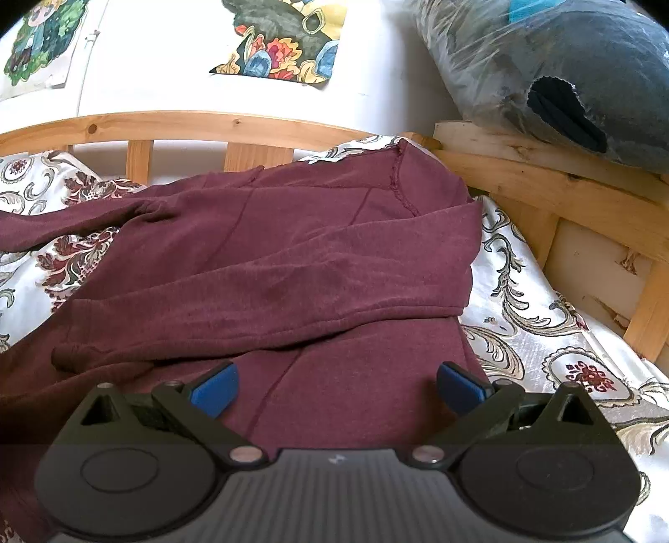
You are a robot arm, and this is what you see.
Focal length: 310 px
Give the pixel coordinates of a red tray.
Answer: Not in view.
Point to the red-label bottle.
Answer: Red-label bottle not found.
Hey, which is nearer the camera, the point at (x=207, y=209) or the patterned bedspread at (x=544, y=347)?
Answer: The patterned bedspread at (x=544, y=347).
Which has more distance from the camera: the point at (x=323, y=250) or the point at (x=252, y=184)?
Answer: The point at (x=252, y=184).
